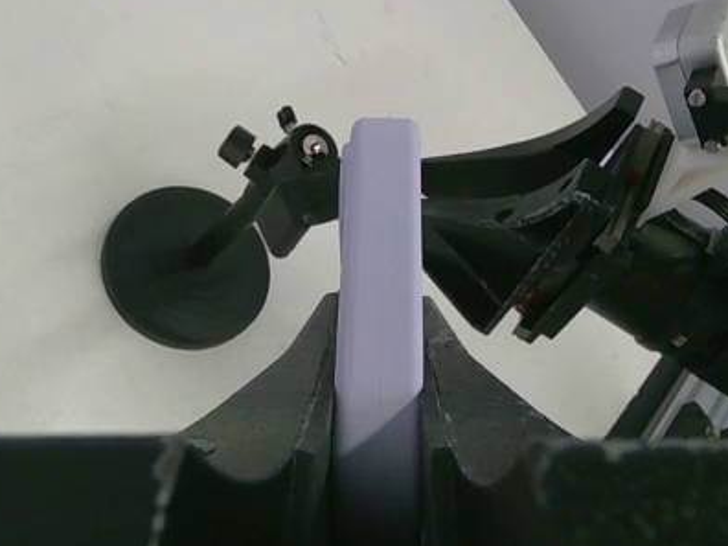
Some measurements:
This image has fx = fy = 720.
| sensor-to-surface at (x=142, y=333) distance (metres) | 0.456 |
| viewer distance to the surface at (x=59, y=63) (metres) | 0.490 |
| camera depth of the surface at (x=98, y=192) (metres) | 0.474 |
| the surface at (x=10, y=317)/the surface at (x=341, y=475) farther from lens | surface at (x=10, y=317) |
